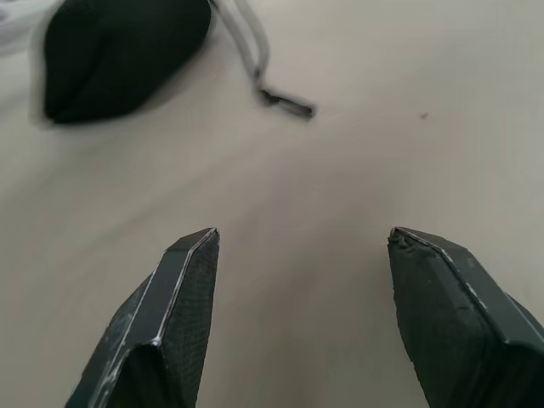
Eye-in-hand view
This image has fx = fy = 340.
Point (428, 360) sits 0.072 m from the camera.
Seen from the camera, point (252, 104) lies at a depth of 0.170 m.
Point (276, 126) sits 0.157 m from the camera.
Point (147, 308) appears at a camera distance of 0.063 m.
